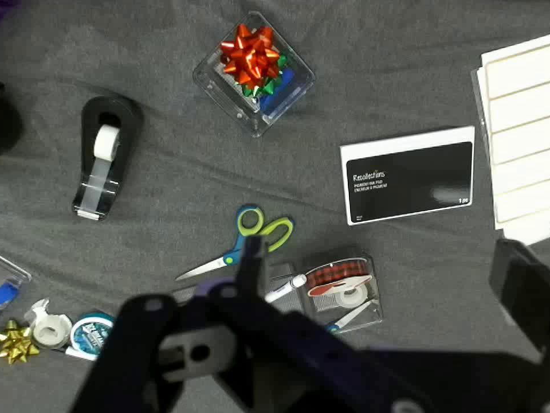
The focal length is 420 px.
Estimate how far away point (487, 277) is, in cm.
73.2
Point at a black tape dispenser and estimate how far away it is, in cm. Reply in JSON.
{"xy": [111, 112], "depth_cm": 50.7}
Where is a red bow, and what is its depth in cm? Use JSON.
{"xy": [251, 58], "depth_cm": 44.7}
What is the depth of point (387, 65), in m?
0.571
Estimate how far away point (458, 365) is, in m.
0.091
